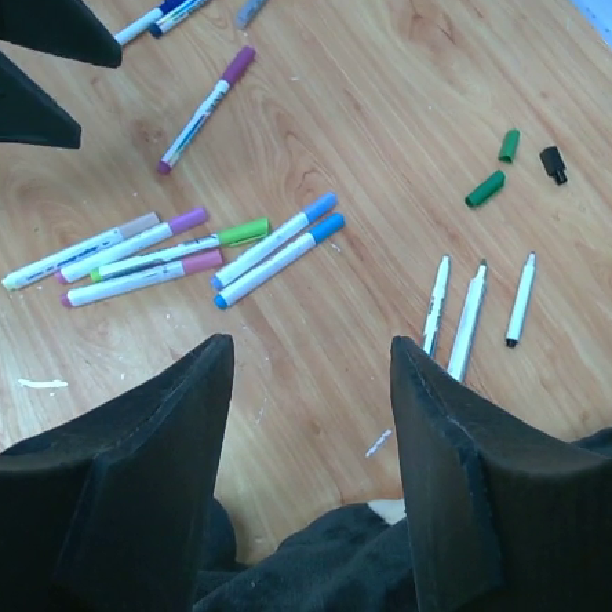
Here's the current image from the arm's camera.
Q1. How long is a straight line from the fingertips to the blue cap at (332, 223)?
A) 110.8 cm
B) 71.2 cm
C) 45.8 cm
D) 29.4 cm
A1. D) 29.4 cm

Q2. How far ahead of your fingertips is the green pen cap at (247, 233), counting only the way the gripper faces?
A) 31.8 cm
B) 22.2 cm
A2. B) 22.2 cm

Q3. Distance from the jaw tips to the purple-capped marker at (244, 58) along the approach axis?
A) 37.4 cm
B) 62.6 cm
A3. A) 37.4 cm

